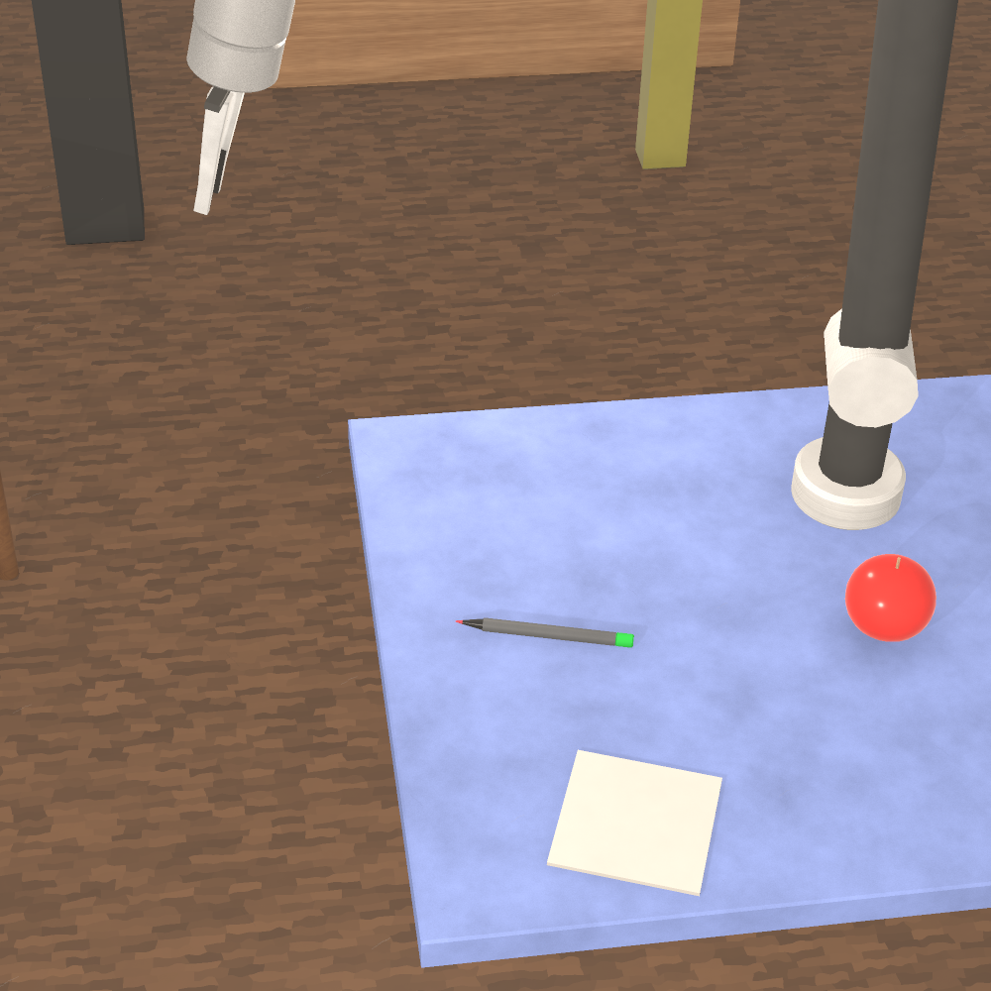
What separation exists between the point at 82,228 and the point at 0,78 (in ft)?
1.887

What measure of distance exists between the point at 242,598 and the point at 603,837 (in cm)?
116.6

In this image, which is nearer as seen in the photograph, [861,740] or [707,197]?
[861,740]

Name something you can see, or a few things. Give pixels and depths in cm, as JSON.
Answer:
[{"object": "pen", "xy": [551, 631], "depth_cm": 154.8}]

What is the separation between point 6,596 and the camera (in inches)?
97.68

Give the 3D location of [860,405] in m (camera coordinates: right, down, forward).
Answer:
(0.296, -0.073, 1.581)

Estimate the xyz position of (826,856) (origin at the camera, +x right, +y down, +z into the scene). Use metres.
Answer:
(0.237, 0.258, 1.395)

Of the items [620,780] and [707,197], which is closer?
[620,780]

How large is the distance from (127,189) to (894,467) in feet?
5.571

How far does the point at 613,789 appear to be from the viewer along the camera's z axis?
1.434m

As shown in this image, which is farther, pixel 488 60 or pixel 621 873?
pixel 488 60

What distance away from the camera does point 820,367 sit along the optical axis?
2.890m

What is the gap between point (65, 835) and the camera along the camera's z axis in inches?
86.29

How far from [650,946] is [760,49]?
2048 mm

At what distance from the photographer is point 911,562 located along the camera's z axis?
5.055 ft

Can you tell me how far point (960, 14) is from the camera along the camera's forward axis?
3.759 metres

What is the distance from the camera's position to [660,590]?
160.1cm

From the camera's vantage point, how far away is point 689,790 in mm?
1435
